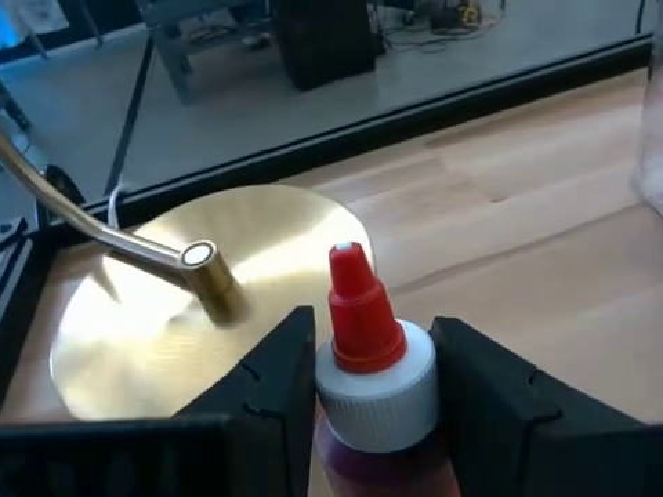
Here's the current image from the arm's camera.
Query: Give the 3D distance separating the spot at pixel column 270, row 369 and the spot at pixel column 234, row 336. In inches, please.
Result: 5.0 inches
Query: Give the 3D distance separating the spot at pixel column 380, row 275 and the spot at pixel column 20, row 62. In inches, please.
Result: 175.7 inches
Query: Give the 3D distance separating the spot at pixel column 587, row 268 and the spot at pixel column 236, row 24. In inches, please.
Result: 132.0 inches
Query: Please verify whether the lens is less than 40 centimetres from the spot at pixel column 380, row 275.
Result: yes
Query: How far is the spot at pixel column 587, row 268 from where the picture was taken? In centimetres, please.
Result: 21.8 centimetres
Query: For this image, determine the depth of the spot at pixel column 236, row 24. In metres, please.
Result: 3.086 metres
